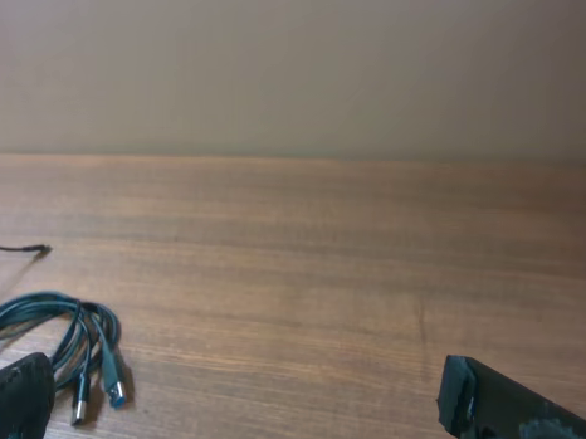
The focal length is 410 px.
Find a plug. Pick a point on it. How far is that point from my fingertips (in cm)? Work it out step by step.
Where the fingertips would meet: pixel (252, 375), depth ≈ 9.5 cm
Plug: pixel (113, 376), depth ≈ 28.3 cm
Forward = object depth - fingertip depth = 28.3 - 9.5 = 18.8 cm
Right of the fingertips ≈ -9.7 cm
Down from the fingertips ≈ 7.1 cm
Distance = √(forward² + right² + down²) = √(18.8² + (-9.7)² + 7.1²) = 22.3 cm
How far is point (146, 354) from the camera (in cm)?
31.2
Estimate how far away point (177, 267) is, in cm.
40.2
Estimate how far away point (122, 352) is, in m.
0.314
